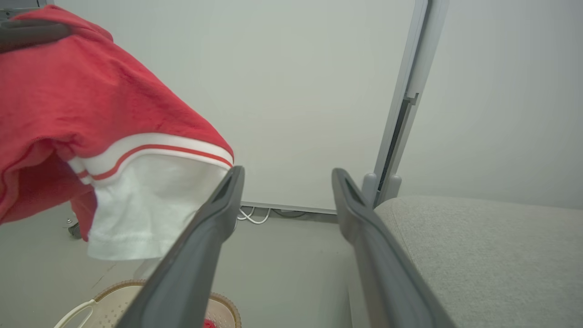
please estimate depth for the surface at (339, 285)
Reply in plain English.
The surface at (339, 285) lies at roughly 0.630 metres from the camera.
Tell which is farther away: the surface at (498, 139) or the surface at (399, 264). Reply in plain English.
Of the surface at (498, 139) and the surface at (399, 264), the more remote from the camera is the surface at (498, 139).
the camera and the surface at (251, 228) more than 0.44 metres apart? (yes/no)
yes
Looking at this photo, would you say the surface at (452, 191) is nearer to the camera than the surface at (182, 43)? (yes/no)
no
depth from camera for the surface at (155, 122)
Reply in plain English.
The estimated depth of the surface at (155, 122) from the camera is 0.153 metres.
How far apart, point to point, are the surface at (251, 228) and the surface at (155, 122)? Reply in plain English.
In the real scene, the surface at (251, 228) and the surface at (155, 122) are separated by 0.709 metres, point to point.
